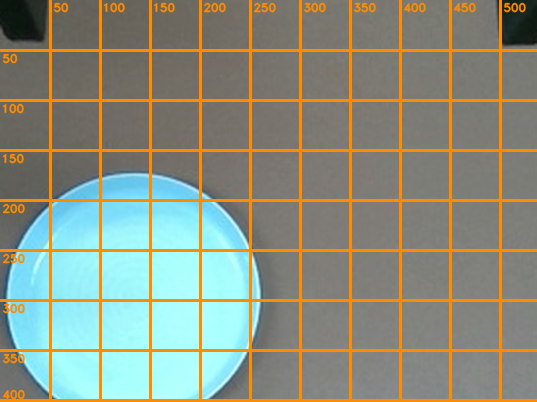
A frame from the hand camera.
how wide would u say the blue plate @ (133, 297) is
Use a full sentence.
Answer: Measured across, the blue plate @ (133, 297) comes to 18.6cm.
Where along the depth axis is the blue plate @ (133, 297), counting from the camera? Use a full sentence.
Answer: Seen from the camera, the blue plate @ (133, 297) lies at a depth of 57.6cm.
